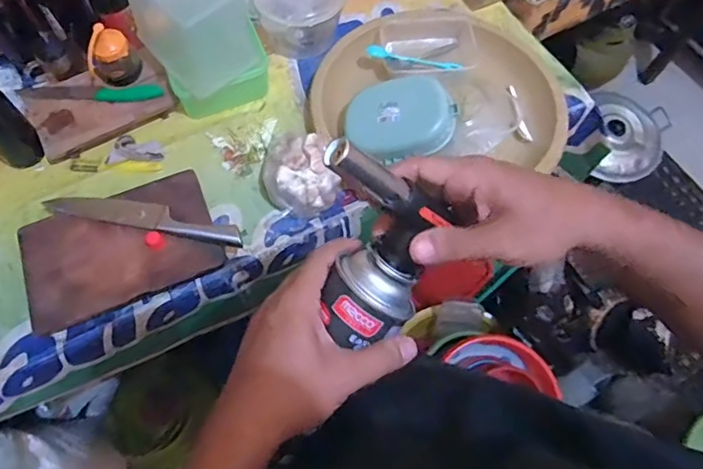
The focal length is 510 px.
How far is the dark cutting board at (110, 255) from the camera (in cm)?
76.8
